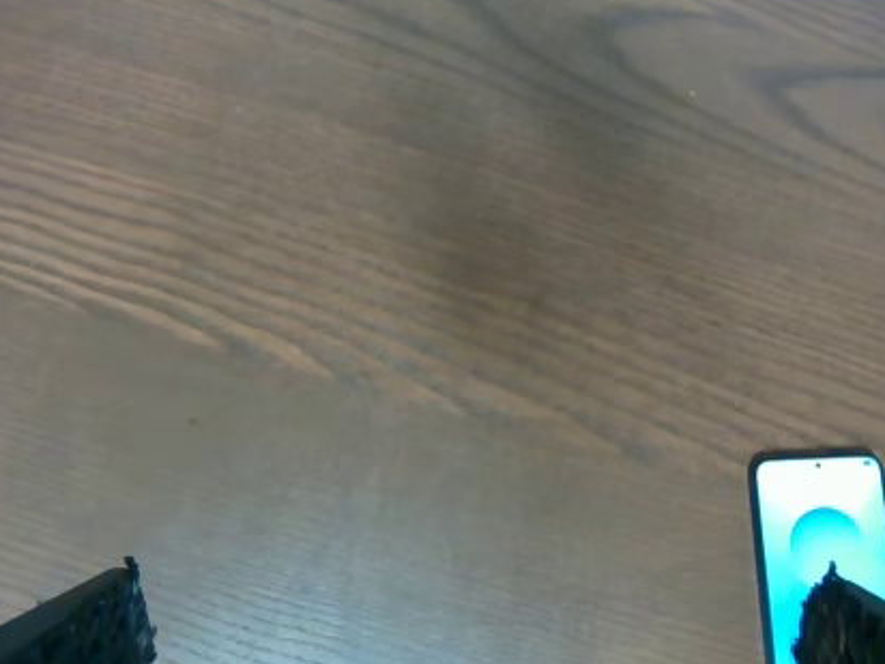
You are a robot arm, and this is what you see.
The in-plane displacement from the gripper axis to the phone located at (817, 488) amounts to 18.3 centimeters right and 15.2 centimeters down.
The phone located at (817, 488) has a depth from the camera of 37.9 centimeters.
